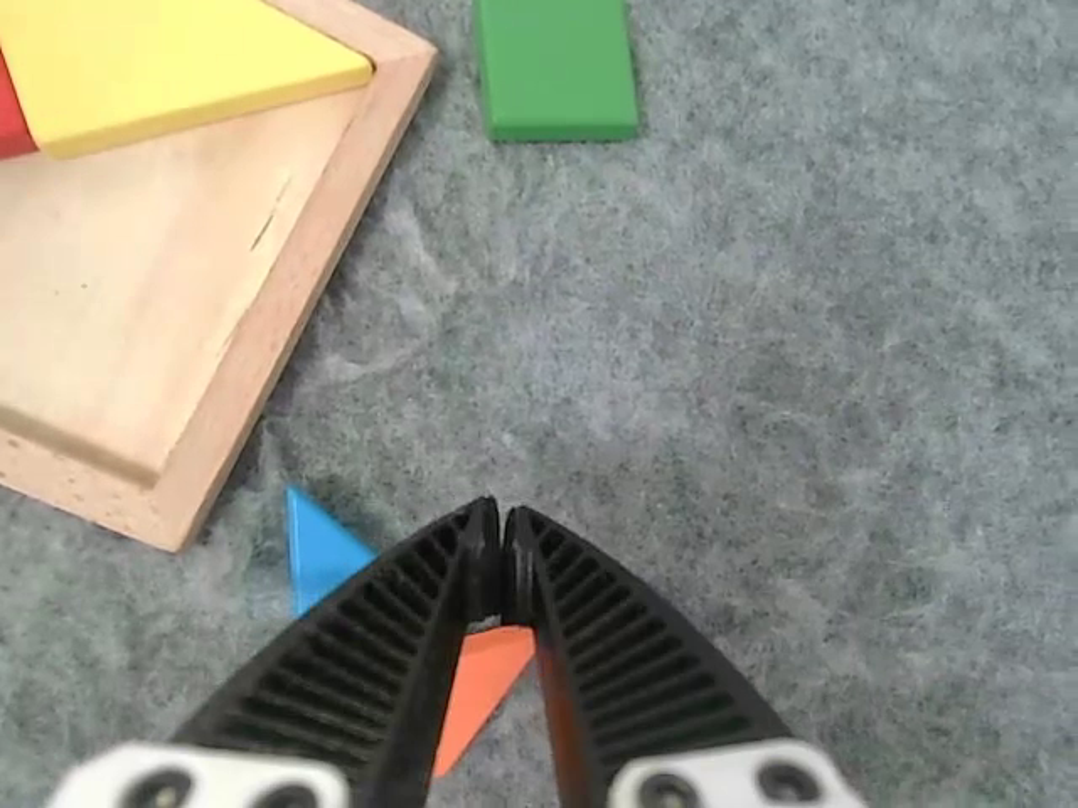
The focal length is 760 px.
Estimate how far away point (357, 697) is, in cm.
8.9
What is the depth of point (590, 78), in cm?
17.9
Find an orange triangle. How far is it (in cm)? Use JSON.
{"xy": [496, 655], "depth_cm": 15.9}
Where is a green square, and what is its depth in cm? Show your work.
Position in the image: (556, 59)
Edge pixels: (480, 70), (632, 70)
Span in pixels = 632 - 480 = 152 px
True span ≈ 3.6 cm
Depth = focal length × true span / span in pixels = 760 × 3.6 / 152 = 18.0 cm
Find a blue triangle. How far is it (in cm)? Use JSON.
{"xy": [327, 554], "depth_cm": 15.4}
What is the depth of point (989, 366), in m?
0.201
